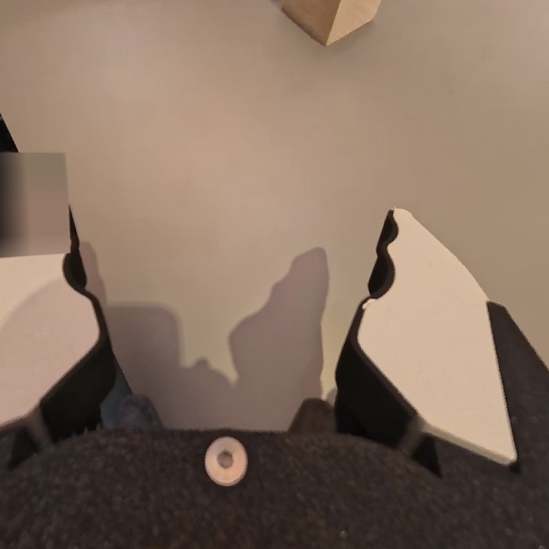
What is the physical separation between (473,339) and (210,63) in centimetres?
23.2

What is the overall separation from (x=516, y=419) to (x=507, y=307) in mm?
161

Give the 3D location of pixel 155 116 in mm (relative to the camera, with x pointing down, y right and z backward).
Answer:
(-106, -80, -204)

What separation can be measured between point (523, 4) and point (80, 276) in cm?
38.2

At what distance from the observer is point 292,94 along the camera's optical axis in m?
0.22

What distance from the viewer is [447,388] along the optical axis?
2.85 inches

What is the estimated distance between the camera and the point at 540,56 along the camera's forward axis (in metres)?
0.26

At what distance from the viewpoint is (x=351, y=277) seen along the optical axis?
0.654 feet

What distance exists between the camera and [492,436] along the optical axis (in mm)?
67

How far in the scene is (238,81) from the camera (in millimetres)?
220

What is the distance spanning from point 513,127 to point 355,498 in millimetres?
272

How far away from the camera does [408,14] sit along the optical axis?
0.26 meters

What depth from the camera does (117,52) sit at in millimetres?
211

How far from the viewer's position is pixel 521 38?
265mm

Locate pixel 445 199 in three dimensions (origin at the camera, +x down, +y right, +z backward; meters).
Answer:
(-0.049, 0.100, -0.220)

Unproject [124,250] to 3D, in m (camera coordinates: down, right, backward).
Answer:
(-0.015, -0.085, -0.182)

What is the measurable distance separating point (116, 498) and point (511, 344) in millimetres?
79
